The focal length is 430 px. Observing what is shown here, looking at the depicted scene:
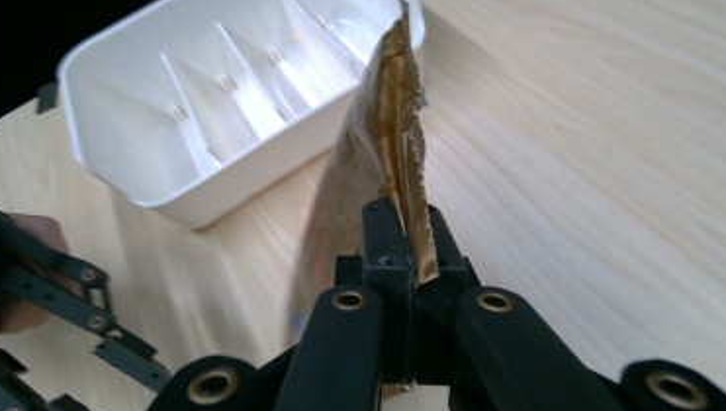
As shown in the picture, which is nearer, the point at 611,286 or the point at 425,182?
the point at 611,286

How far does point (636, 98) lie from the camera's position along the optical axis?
0.920 feet

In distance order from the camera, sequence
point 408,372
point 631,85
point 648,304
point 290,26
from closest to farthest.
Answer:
point 408,372, point 648,304, point 631,85, point 290,26

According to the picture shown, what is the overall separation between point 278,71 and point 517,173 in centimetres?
22.3

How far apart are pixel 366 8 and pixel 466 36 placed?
86 millimetres

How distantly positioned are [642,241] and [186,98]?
1.050ft

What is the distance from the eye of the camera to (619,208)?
246mm

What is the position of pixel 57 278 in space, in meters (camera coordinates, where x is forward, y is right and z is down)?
(0.202, -0.148, 0.036)

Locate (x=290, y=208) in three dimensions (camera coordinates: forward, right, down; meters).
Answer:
(0.300, -0.051, 0.002)

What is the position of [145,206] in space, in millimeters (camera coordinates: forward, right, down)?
(259, -134, 1)

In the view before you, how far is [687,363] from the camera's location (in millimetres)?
202

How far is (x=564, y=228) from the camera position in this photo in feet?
0.812

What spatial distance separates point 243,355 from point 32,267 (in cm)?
11.9

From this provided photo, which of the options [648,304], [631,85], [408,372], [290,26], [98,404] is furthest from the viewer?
[290,26]

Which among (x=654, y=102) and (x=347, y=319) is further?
(x=654, y=102)

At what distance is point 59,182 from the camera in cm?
37.5

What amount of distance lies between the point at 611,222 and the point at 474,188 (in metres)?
0.079

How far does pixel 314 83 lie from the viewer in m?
0.356

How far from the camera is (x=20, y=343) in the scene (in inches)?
11.65

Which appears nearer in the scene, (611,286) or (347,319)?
(347,319)

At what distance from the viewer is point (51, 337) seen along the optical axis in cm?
29.3

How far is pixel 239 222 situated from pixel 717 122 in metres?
0.312

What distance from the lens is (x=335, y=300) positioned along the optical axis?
0.073 meters
